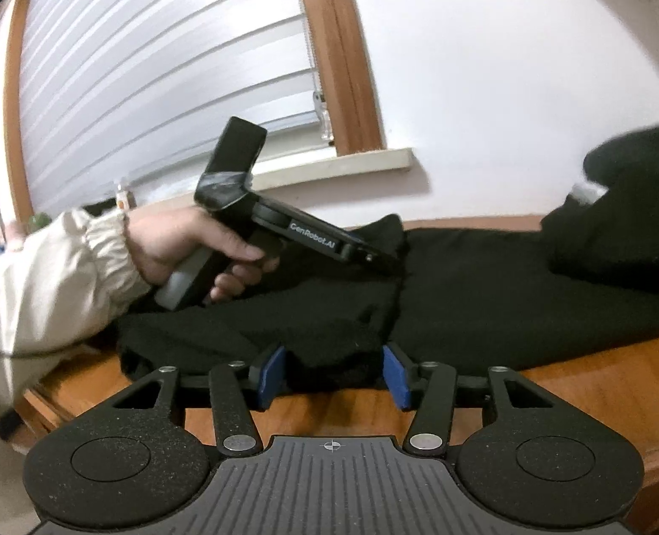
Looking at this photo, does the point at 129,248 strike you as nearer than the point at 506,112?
Yes

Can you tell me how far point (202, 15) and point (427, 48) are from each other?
484 millimetres

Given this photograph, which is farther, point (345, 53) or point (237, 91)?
point (237, 91)

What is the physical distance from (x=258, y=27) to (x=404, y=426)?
66.9 cm

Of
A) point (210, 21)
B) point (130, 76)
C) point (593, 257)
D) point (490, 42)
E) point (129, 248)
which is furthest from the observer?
point (130, 76)

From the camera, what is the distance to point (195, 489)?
0.135 ft

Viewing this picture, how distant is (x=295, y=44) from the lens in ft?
1.593

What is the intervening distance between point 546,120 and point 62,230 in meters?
0.620

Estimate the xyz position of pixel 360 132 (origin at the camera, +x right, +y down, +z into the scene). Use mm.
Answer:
(45, -204, 449)

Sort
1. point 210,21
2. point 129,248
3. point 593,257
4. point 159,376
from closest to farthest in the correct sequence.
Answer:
point 159,376, point 593,257, point 129,248, point 210,21

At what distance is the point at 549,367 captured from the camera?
0.153 m

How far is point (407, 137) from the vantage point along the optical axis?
1.455ft

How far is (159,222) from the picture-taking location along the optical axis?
257mm

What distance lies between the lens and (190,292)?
26.7 cm

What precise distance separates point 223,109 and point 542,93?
58.2 centimetres

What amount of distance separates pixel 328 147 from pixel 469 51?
0.312 meters

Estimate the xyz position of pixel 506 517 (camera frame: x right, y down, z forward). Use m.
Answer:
(0.028, 0.040, 0.033)

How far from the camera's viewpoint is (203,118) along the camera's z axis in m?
0.587

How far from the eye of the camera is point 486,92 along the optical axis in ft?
1.249

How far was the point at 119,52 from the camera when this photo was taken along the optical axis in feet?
1.804

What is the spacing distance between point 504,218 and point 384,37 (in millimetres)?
334

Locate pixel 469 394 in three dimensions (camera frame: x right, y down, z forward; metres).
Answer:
(0.042, 0.038, 0.083)

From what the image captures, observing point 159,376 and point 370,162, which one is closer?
point 159,376
